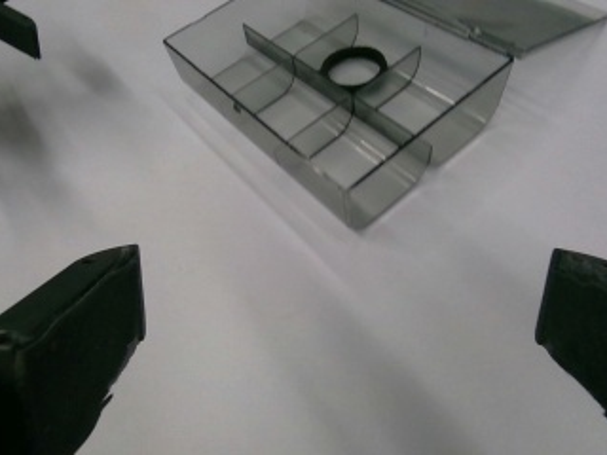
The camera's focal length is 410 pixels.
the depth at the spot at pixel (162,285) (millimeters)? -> In this image, the depth of the spot at pixel (162,285) is roughly 231 millimetres.
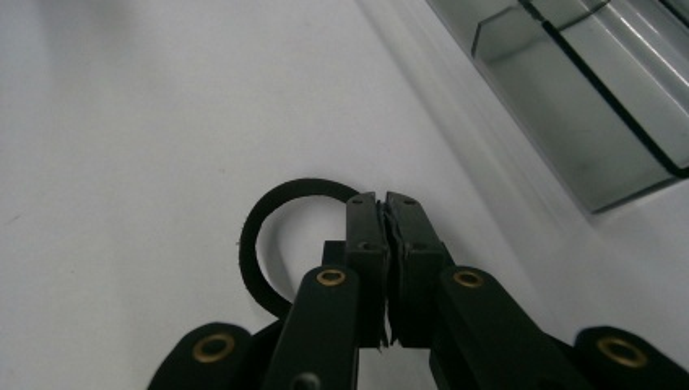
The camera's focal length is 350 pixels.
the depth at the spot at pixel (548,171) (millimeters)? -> In this image, the depth of the spot at pixel (548,171) is roughly 113 millimetres.
